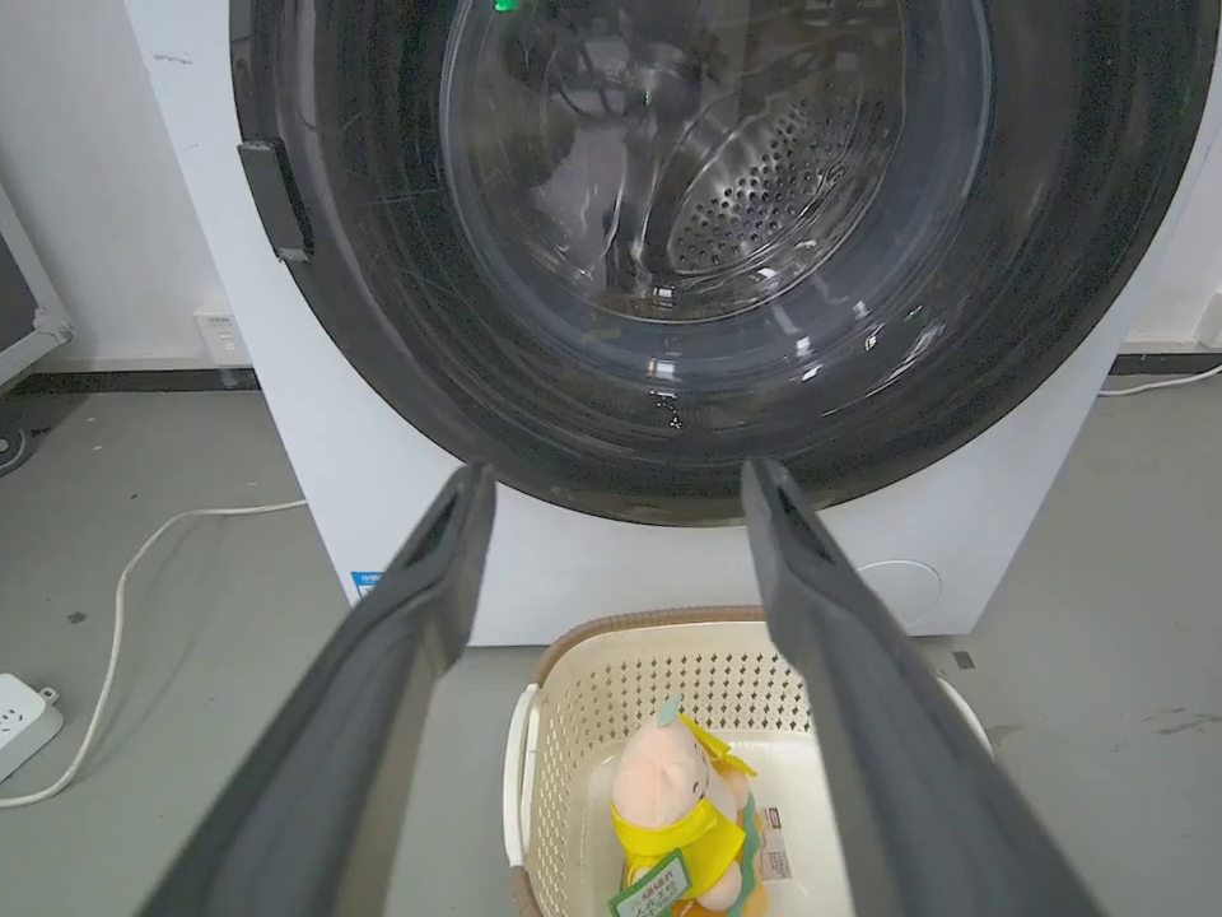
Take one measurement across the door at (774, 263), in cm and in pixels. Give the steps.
Actual size ≈ 48.2 cm
Endpoints: (285, 263), (1143, 263)
Size in the image = 1143 - 285 = 858 px
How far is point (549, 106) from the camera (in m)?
0.36
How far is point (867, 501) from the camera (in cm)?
50.4
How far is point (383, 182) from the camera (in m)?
0.34
